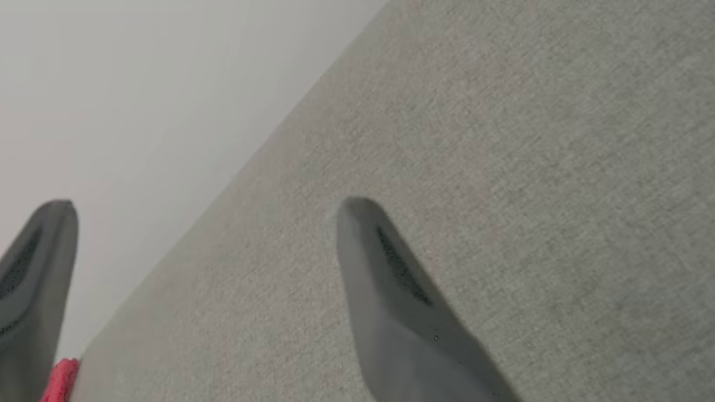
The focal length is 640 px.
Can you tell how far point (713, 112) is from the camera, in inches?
8.4 in
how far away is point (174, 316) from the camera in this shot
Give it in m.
0.469 m
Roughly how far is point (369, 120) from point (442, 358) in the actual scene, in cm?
27.8 cm
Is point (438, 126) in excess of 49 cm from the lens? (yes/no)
no
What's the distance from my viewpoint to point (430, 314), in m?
0.089 m
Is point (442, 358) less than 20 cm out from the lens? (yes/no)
yes
